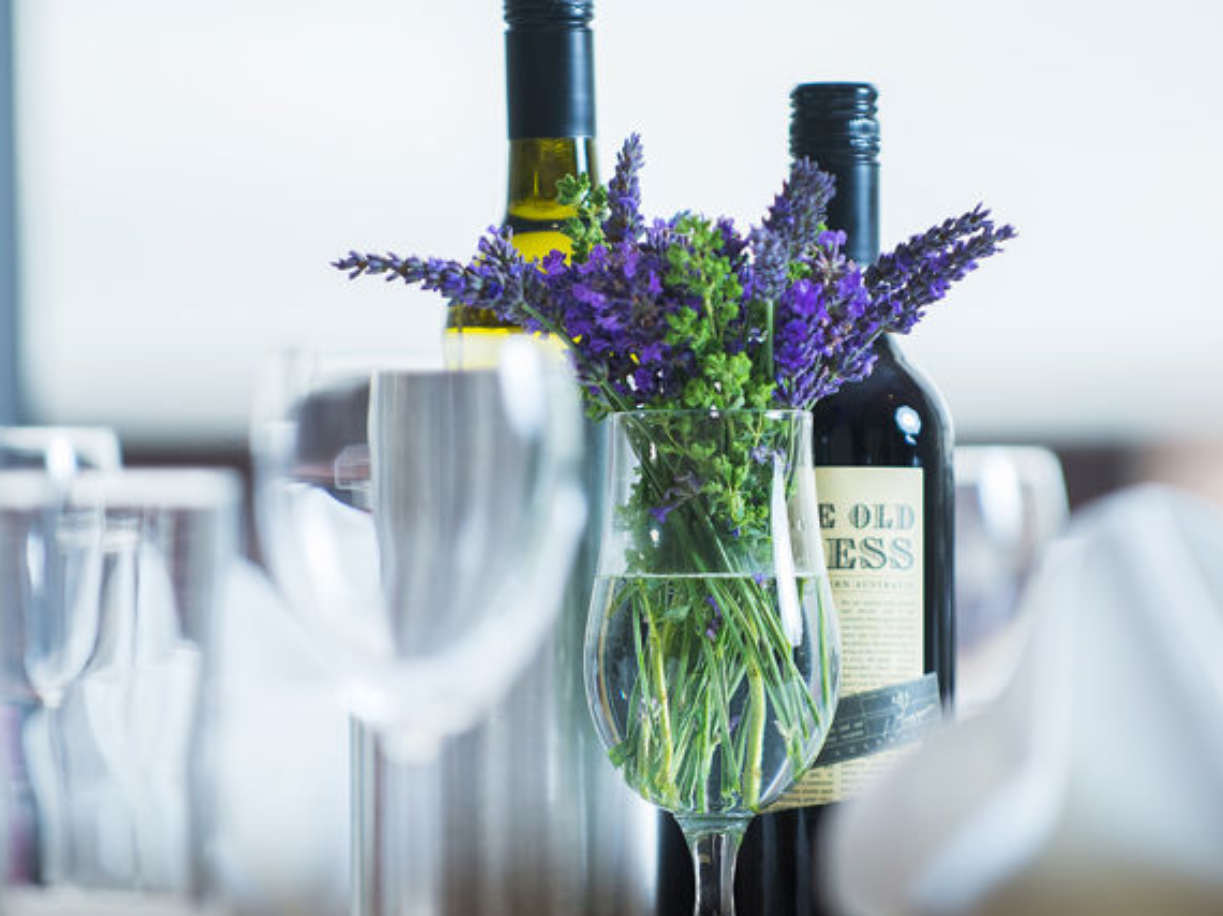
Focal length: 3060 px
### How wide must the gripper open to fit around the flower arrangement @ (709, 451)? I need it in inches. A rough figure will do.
9 in

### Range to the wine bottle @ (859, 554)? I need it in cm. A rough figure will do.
105 cm

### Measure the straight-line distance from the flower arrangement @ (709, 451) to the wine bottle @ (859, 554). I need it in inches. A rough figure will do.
4 in

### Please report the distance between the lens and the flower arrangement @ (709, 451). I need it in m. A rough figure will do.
0.99 m

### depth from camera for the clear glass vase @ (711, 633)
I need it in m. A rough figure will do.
1.00 m

